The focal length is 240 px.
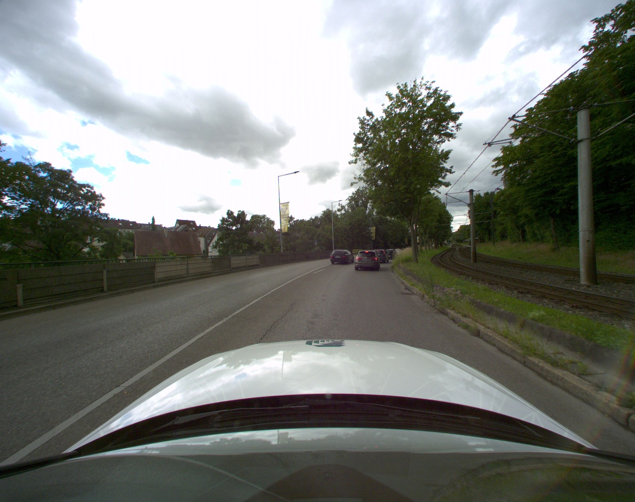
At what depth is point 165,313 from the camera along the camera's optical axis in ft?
18.6

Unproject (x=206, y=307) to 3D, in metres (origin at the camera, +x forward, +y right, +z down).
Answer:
(6.30, -3.05, 1.53)

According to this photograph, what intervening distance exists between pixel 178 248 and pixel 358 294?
50.9 metres

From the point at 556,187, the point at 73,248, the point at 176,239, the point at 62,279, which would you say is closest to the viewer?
the point at 62,279

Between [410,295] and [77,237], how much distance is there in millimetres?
16663

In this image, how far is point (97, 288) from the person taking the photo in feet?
25.3

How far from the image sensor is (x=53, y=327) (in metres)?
4.79

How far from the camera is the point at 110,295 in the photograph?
7.60m

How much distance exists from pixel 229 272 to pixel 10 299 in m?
9.67

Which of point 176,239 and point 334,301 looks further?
point 176,239

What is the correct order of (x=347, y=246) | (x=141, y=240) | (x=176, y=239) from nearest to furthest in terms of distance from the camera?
(x=141, y=240) < (x=176, y=239) < (x=347, y=246)

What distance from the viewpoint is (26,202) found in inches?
459

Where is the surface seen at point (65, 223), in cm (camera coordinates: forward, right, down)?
(1251, -1352, -133)

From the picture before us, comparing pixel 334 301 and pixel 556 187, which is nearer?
pixel 334 301

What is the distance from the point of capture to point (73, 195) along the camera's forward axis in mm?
13542

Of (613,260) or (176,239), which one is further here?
(176,239)

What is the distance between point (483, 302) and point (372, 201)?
13484mm

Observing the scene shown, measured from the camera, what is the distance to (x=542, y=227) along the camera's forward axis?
27885mm

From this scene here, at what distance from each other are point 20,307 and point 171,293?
11.0 feet

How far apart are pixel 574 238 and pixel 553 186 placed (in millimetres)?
5499

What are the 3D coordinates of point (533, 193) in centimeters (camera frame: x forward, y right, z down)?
(2175, 1940, -509)

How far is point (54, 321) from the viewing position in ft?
16.8

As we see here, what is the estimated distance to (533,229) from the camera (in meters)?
29.8
